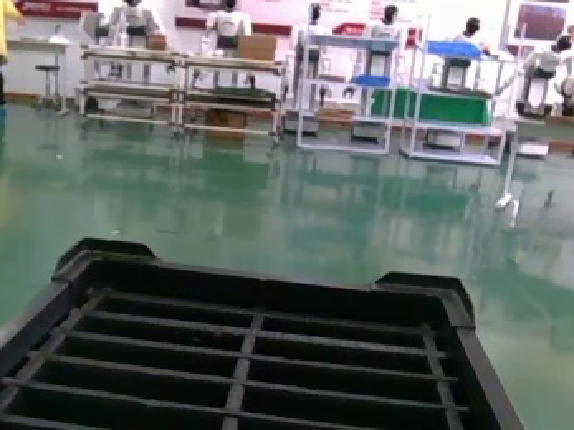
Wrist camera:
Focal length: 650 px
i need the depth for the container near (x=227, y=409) 1.3 feet
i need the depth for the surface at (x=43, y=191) 13.2 feet
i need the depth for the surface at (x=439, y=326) 1.8 feet
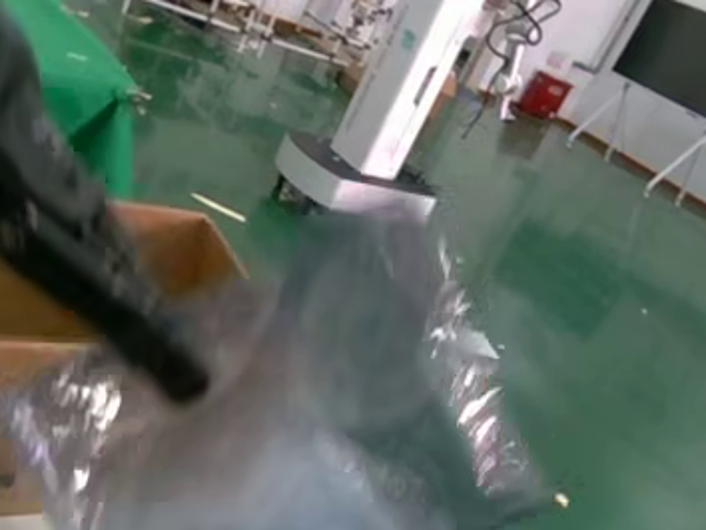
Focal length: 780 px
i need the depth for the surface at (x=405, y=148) 11.7 feet
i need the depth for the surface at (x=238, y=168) 12.2 feet
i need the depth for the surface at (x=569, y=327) 12.1 feet
